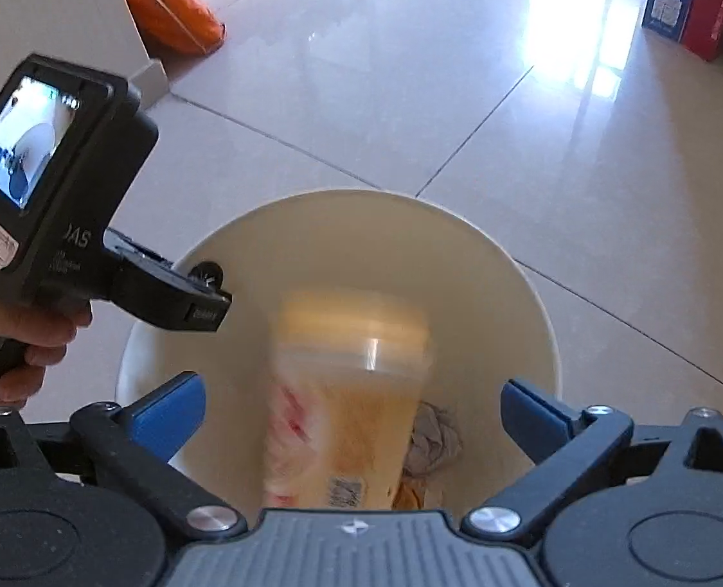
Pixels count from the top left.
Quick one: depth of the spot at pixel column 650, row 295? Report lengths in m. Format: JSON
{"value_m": 0.503}
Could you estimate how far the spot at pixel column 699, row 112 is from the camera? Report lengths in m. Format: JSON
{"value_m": 0.664}
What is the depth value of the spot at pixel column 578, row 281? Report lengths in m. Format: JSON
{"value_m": 0.522}
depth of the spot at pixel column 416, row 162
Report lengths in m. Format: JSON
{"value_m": 0.630}
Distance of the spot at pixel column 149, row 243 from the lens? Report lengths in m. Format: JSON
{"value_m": 0.597}
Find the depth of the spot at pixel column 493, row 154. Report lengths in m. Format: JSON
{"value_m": 0.630}
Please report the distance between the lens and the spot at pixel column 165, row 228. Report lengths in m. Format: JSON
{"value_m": 0.606}
